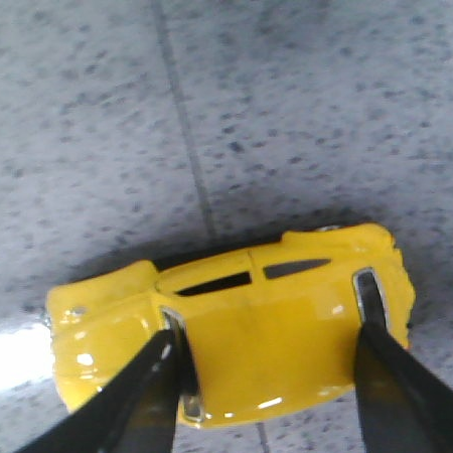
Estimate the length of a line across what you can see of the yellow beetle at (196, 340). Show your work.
True size ≈ 8.9 cm
Endpoints: (54, 369), (413, 298)
Size in pixels = √((413 − 54)² + (369 − 298)²) = 366 px
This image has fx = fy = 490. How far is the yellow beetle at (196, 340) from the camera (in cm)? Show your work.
Depth = focal length × true size ÷ size in pixels = 490 × 8.9 ÷ 366 = 11.9 cm
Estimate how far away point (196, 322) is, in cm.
10.9
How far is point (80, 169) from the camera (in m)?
0.145
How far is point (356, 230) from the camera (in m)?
0.127
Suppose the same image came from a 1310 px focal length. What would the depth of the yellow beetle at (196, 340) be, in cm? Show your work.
Depth = focal length × true size ÷ size in pixels = 1310 × 8.9 ÷ 366 = 31.9 cm
